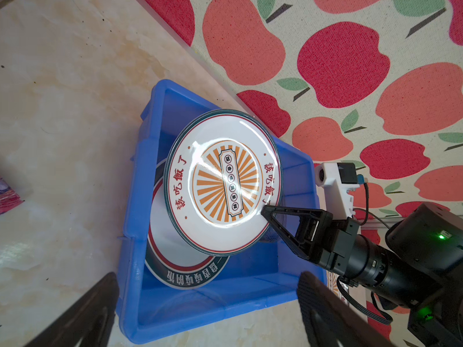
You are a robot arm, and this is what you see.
Is the white dark-banded plate located at x=222, y=178 left or right of the robot hand? Answer: right
Looking down the gripper's axis, how far ahead of the tips is the white dark-banded plate located at x=222, y=178? Answer: 0.165 meters
TCP to the blue plastic bin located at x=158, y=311, side/vertical/depth components? Answer: left 0.049 meters; down 0.116 meters; forward 0.052 meters
